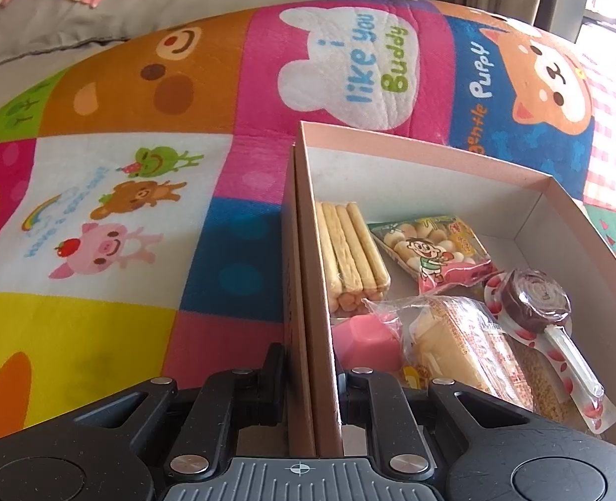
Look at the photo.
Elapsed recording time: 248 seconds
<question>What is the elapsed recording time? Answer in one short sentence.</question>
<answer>The elapsed recording time is 248 seconds.</answer>
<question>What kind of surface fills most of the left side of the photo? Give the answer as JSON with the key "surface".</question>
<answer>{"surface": "colorful cartoon-print mat or blanket"}</answer>
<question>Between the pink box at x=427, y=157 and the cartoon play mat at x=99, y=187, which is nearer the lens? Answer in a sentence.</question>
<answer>The pink box is nearer the lens.</answer>
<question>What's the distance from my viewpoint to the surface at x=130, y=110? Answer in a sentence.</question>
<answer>I'd say 0.288 m.</answer>
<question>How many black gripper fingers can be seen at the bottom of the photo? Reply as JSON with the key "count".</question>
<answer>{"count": 2}</answer>
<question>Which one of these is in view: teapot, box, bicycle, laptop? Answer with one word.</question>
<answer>Box</answer>
